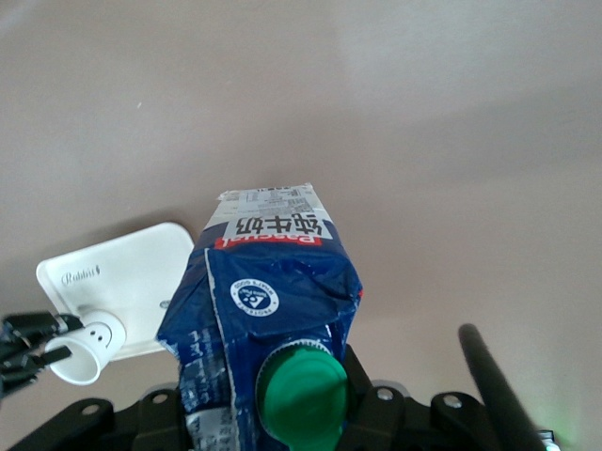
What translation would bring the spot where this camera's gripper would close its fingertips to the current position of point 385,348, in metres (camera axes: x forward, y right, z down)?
(0.442, 0.148, 0.143)

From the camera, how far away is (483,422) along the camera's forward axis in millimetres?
97

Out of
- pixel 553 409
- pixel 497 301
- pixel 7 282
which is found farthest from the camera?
pixel 7 282

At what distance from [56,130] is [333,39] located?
0.426 meters

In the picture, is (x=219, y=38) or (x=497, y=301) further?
(x=497, y=301)

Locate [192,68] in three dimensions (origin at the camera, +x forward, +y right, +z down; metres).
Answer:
(0.482, -0.148, -0.212)

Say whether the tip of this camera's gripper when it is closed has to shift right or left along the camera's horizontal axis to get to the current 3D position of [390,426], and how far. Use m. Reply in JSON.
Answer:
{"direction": "right", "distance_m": 0.034}

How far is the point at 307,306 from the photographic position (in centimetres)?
13.2

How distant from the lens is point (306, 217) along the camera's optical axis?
20.2 centimetres

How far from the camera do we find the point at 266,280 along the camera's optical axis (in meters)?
0.137

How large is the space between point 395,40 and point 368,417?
0.448 m

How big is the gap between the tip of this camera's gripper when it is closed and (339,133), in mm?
378

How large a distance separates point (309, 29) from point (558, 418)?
0.732m

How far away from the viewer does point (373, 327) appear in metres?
0.594

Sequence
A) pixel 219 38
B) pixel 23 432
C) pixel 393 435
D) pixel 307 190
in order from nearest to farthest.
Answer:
pixel 393 435, pixel 307 190, pixel 219 38, pixel 23 432

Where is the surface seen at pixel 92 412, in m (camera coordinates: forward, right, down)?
(0.104, -0.061, 0.054)

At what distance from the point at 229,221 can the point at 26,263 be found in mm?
632

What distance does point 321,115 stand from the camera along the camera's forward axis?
482mm

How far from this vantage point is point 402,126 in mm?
474

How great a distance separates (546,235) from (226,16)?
1.693 feet

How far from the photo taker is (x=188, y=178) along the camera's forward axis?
1.772 feet

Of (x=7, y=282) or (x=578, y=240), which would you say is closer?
(x=578, y=240)

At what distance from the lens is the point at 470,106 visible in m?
0.454

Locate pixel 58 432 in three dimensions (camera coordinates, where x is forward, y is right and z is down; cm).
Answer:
(9.6, -6.5, 5.5)

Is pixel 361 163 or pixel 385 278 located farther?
pixel 385 278

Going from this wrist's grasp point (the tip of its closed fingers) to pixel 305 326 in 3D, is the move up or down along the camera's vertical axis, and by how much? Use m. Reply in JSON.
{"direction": "up", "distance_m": 0.025}

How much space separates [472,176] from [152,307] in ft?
1.808
